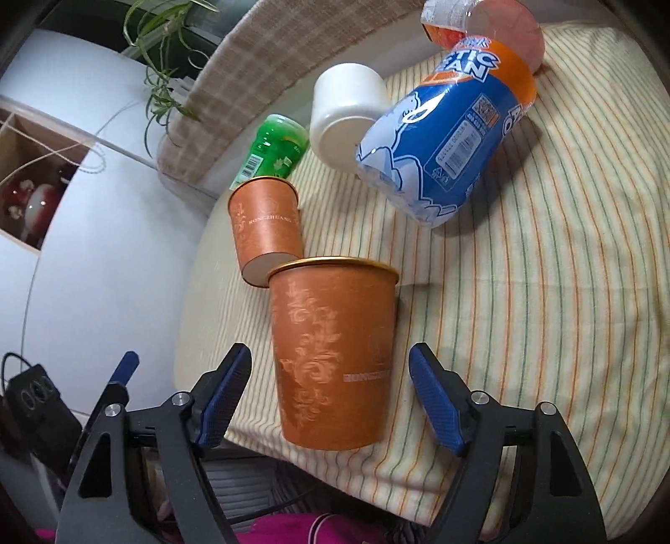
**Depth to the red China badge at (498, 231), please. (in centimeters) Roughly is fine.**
I can't spot any red China badge.

**Hey, which is nearer the camera, the orange patterned cup at (333, 356) or the surface at (188, 100)?**
The orange patterned cup at (333, 356).

